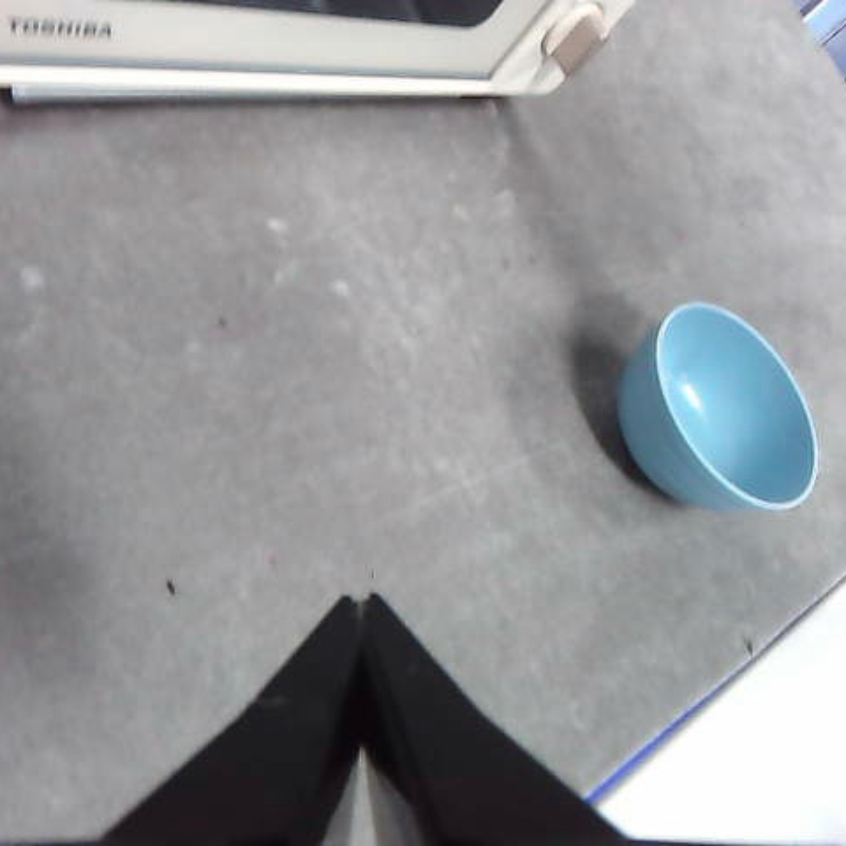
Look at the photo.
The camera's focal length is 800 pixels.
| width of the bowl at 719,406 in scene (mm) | 117 |
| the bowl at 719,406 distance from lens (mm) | 496 |
